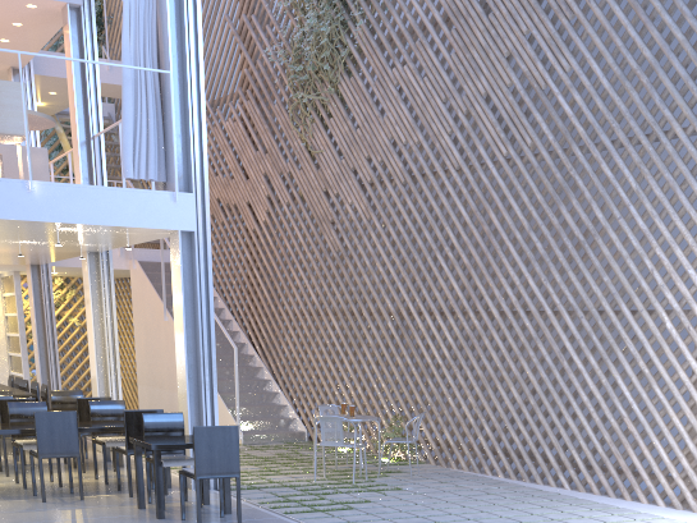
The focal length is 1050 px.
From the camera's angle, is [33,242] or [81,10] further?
[81,10]

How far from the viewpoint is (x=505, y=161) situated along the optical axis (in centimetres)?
628

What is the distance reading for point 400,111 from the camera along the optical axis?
7.13 meters

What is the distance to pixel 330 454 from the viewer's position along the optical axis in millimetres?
7142

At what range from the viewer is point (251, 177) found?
875cm

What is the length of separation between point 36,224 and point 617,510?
2.99m

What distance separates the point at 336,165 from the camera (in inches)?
304

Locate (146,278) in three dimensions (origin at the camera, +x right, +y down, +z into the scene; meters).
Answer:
(-1.60, 0.16, 9.05)

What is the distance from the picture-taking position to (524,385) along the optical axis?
6.00 meters

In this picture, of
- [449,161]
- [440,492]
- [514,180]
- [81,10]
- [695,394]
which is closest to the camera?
[695,394]

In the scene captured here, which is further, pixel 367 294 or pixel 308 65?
pixel 308 65

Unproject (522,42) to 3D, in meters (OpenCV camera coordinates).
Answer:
(0.91, -1.04, 6.22)

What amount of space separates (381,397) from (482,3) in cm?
227

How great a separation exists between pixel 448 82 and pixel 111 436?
2.75 metres

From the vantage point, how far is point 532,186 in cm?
607

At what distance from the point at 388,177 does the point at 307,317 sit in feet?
4.08

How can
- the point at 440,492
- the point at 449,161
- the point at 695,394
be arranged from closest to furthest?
the point at 695,394 → the point at 440,492 → the point at 449,161

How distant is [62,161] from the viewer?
11272 millimetres

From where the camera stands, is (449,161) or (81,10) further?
(81,10)

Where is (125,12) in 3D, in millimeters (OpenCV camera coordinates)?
(-981, -1012, 5579)

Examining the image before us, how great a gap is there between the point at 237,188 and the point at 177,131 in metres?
3.33

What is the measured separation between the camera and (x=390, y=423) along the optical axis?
6.88 metres

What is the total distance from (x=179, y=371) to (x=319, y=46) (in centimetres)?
305
